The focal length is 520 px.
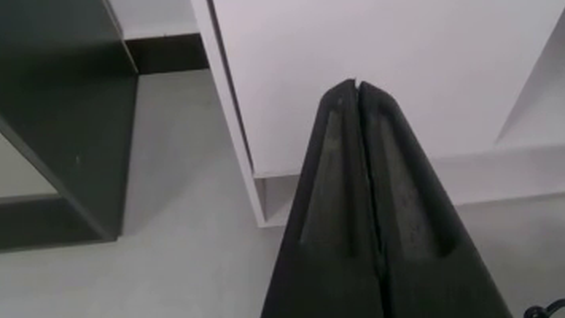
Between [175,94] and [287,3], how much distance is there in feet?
1.40

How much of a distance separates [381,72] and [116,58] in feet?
1.31

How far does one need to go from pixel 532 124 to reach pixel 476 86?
0.426ft

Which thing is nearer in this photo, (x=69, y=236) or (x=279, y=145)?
(x=279, y=145)

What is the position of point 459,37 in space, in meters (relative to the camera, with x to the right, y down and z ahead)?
(0.123, -0.085, 0.349)

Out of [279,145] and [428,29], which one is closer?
[428,29]

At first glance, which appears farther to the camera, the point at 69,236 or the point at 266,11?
the point at 69,236

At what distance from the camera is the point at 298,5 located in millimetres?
316

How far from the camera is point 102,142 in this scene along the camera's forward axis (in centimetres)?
58.7

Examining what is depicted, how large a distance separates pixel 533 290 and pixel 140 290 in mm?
424

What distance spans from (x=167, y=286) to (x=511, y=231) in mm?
388

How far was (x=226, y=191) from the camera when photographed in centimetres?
63.6

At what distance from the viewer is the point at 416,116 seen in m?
0.43

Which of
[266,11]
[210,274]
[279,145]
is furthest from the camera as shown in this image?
[210,274]

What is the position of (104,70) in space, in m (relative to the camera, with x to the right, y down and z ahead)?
(-0.205, -0.103, 0.609)

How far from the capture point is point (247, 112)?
40.6 centimetres

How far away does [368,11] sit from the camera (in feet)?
1.06

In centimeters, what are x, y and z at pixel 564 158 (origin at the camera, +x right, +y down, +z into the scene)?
(32.8, 0.0, 58.2)

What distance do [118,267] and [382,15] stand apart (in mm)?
423

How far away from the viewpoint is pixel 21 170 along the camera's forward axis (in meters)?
0.46

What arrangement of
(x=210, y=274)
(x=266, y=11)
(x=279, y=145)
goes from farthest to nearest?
(x=210, y=274)
(x=279, y=145)
(x=266, y=11)

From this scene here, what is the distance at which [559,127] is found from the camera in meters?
0.49

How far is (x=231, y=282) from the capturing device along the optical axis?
22.78 inches
